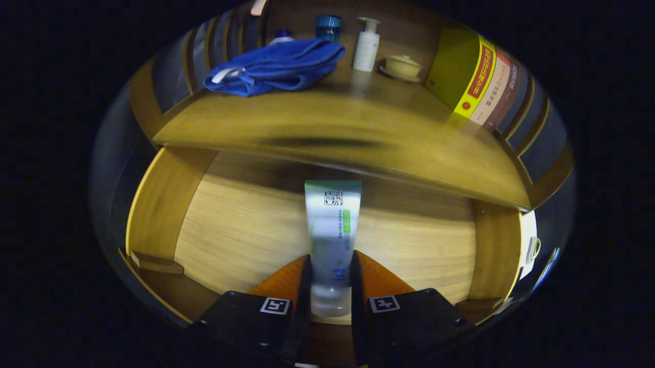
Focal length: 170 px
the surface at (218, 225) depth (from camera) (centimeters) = 19.3
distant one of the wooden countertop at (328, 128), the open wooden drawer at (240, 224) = open wooden drawer
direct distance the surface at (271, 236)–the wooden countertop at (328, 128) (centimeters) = 15.9
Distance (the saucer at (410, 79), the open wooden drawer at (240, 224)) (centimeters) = 43.7
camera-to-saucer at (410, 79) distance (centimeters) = 24.8
